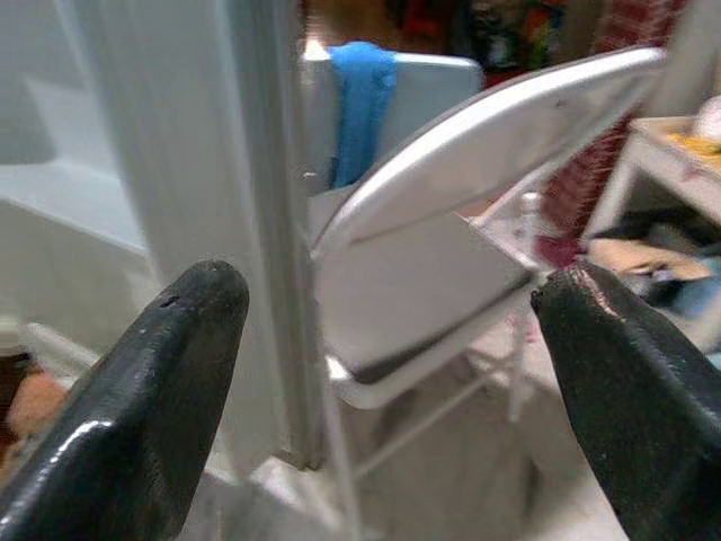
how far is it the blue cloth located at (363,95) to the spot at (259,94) Close to 495 mm.
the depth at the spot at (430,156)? Roughly 313 mm.
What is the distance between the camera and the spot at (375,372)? I'd say 549 mm.
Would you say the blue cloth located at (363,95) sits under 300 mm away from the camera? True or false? False
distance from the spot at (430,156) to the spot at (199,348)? That's roughly 265 mm.
